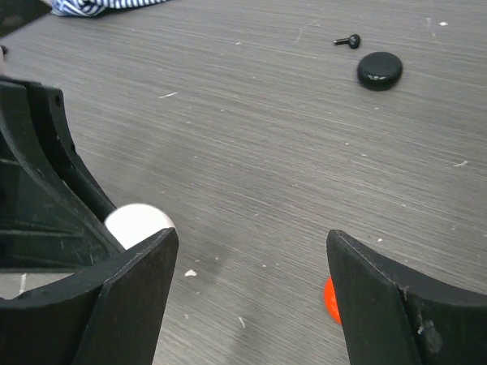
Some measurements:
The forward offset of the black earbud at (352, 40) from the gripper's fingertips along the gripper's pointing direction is 0.318 metres.
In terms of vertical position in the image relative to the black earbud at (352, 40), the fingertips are further down.
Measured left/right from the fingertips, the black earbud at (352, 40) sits 0.122 metres right.
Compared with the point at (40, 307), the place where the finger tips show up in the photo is higher.
